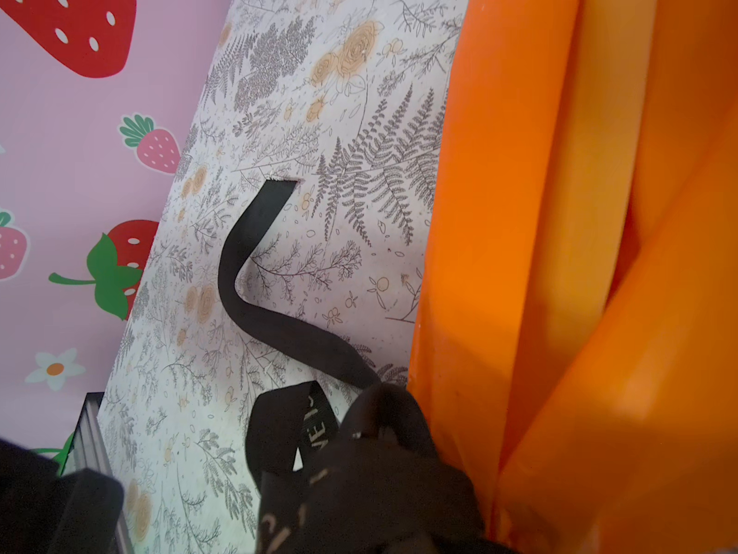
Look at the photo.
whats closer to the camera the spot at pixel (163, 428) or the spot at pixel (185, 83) It looks like the spot at pixel (163, 428) is nearer.
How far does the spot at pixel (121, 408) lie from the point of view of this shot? Roughly 42.9 cm.
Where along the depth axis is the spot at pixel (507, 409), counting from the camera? That's 8.4 cm.
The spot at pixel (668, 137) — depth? It's roughly 7.2 cm from the lens.
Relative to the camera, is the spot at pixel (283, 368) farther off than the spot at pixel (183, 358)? no
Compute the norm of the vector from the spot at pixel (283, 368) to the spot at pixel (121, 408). Just about 35.4 cm.
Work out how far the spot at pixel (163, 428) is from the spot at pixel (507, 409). Close to 36.8 cm.
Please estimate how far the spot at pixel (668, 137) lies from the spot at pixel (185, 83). ~66.9 cm
